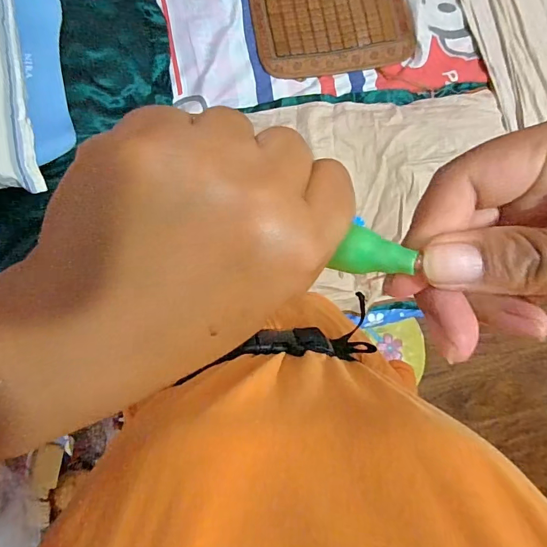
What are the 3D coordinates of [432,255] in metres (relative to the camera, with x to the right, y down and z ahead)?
(0.050, -0.007, 0.134)

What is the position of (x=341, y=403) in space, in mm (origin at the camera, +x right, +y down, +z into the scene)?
(42, 83, 289)

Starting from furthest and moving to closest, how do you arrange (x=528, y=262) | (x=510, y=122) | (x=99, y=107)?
(x=510, y=122) → (x=99, y=107) → (x=528, y=262)

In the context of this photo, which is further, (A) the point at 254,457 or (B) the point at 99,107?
(B) the point at 99,107

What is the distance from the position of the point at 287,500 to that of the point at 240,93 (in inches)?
29.14

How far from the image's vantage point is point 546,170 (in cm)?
13.4

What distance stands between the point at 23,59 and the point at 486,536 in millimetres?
731

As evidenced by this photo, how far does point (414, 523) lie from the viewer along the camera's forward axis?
21.1 cm

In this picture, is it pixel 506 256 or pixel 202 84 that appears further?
pixel 202 84

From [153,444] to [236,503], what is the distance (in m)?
0.06

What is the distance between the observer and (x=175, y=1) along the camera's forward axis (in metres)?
0.75

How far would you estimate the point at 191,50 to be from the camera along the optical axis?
0.75m

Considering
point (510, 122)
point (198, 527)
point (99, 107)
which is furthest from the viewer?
point (510, 122)

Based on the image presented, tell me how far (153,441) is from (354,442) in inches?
4.50

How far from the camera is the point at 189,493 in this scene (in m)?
0.21

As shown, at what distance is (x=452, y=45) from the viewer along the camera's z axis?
838 millimetres

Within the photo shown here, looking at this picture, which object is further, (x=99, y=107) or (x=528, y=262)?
(x=99, y=107)

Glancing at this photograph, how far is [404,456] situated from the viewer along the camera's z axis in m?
0.24

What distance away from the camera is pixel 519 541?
20.7 cm

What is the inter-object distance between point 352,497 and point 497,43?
974 millimetres

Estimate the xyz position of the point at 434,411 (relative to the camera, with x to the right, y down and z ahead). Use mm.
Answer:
(99, 83, 281)

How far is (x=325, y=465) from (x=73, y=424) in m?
0.15

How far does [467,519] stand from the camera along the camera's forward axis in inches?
8.39
